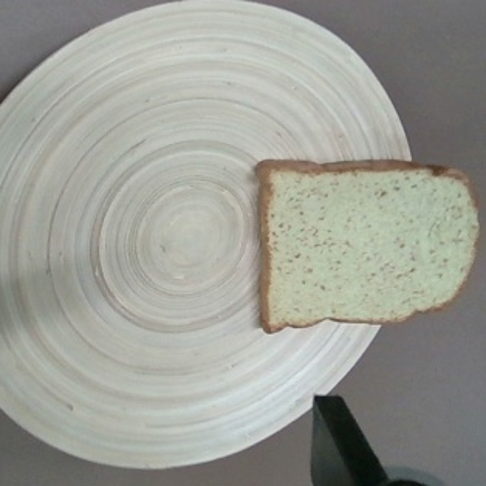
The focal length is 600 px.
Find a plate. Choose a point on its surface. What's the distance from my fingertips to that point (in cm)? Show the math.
Where the fingertips would meet: pixel (137, 406), depth ≈ 16.4 cm
Plate: pixel (124, 251), depth ≈ 37.0 cm
Ahead = object depth − fingertip depth = 37.0 − 16.4 = 20.6 cm
Right of the fingertips ≈ -2.1 cm
Down from the fingertips ≈ -1.8 cm
Straight-line distance = √(ahead² + right² + down²) = √(20.6² + (-2.1)² + (-1.8)²) = 20.8 cm
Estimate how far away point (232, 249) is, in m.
0.40
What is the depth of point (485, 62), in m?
0.44
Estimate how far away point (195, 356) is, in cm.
40.2
